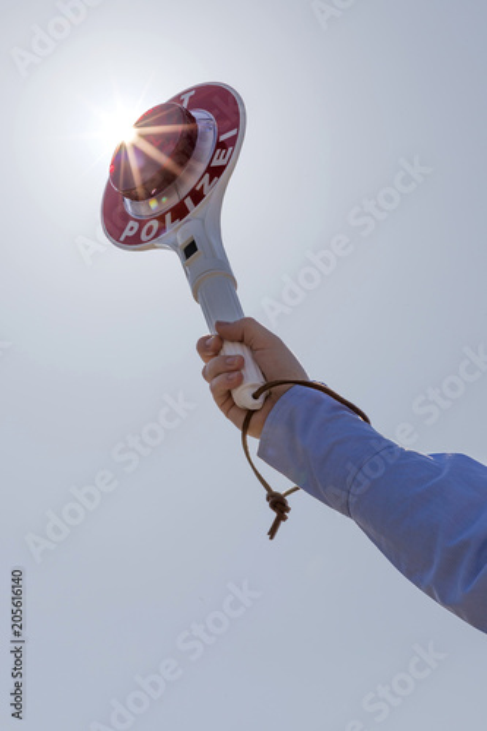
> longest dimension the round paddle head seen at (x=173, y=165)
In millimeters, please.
Tip to tip, the round paddle head seen at (x=173, y=165) measures about 181 millimeters.
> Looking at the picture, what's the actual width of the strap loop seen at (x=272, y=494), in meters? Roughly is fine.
A gripper closing on the strap loop seen at (x=272, y=494) needs an opening of about 0.10 meters.
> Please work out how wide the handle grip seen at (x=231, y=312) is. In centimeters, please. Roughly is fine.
From the image, the width of the handle grip seen at (x=231, y=312) is estimated at 3 centimeters.
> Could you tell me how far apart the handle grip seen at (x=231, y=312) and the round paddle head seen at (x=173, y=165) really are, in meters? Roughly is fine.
The straight-line distance between the handle grip seen at (x=231, y=312) and the round paddle head seen at (x=173, y=165) is 0.17 meters.
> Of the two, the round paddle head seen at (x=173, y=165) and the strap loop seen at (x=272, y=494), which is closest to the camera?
Looking at the round paddle head seen at (x=173, y=165) and the strap loop seen at (x=272, y=494), the camera sits closer to the strap loop.
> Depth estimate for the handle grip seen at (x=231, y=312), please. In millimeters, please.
The z-distance from the camera to the handle grip seen at (x=231, y=312) is 918 millimeters.
